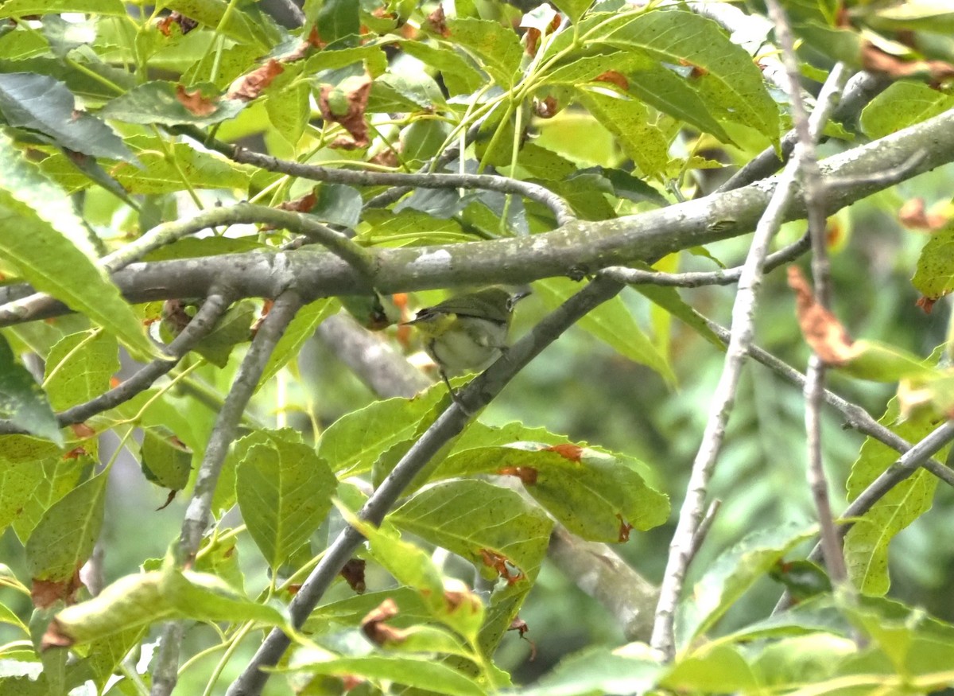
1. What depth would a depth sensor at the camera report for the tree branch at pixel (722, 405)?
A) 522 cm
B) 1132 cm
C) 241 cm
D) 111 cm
D
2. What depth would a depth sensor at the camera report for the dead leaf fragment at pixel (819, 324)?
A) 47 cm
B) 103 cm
B
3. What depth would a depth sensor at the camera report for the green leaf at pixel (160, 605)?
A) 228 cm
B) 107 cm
B
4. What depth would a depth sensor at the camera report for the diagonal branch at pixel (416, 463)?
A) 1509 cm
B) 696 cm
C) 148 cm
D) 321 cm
C
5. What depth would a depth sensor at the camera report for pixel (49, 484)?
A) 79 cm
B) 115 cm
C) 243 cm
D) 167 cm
D
